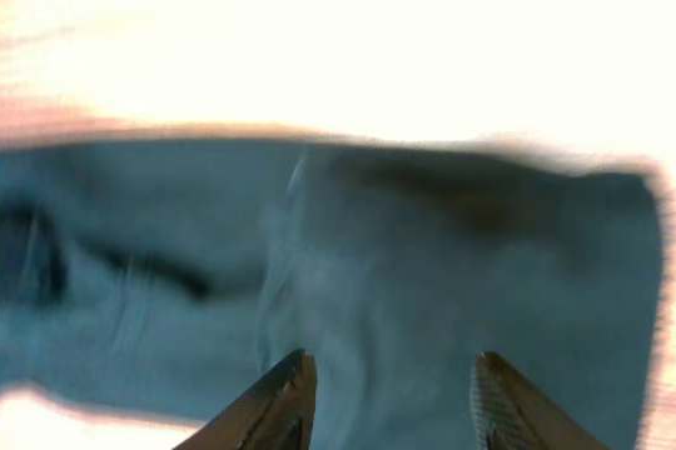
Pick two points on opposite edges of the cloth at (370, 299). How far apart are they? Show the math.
Actual span ≈ 31.2 cm
Opposite edges: (67, 280), (655, 317)
Span in the image = sqrt((655 - 67)^2 + (317 - 280)^2) = 589 px
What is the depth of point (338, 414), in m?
0.22
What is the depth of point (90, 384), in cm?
25.5
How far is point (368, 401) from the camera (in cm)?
21.4
